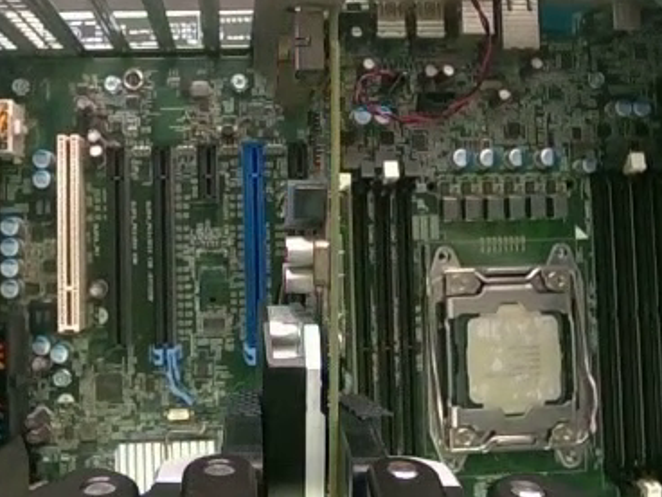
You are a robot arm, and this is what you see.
The processor socket at (511, 353) appears at a camera distance of 33.5 centimetres.
Looking through the camera, the motherboard at (196, 292) is about 32.0 centimetres away.
The surface at (391, 110) is at a depth of 33.0 centimetres.
As for the surface at (241, 330) and the gpu at (295, 406), the farther away is the surface at (241, 330).
distance from the surface at (391, 110) to the motherboard at (196, 292) is roughly 12.3 centimetres
The real-world distance between the processor socket at (511, 353) and the surface at (268, 96) is approximately 16.2 centimetres.
